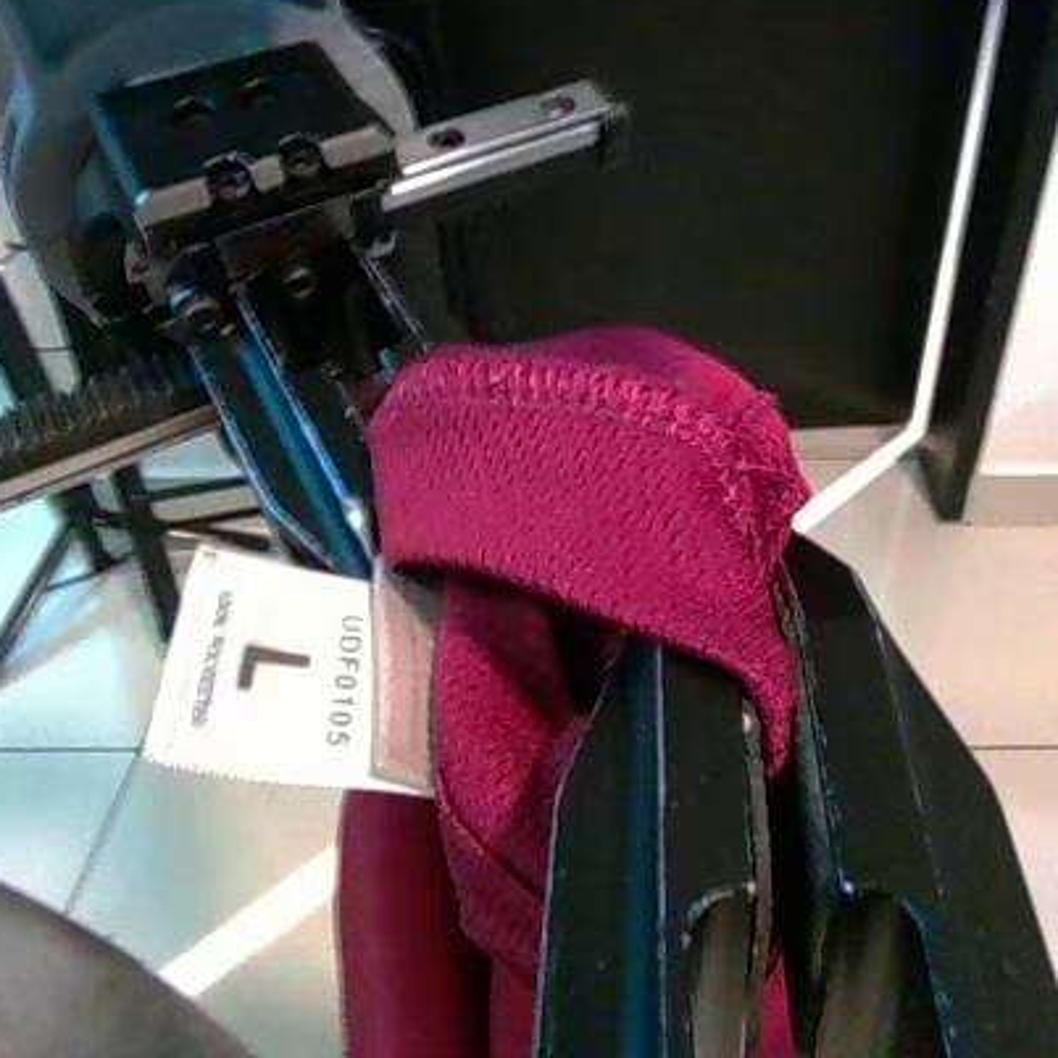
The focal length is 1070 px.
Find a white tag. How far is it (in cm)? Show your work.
Position in the image: (298, 669)
Edge pixels: (167, 655), (428, 687)
Size in pixels = √((428 - 167)² + (687 - 655)²) = 263 px
Physical size ≈ 2.7 cm
Depth = focal length · physical size / size in pixels = 1070 · 2.7 / 263 = 11.0 cm
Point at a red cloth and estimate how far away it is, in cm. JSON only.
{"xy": [609, 477], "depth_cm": 8.6}
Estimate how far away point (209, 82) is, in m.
0.162
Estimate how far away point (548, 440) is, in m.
0.088
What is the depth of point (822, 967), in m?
0.069
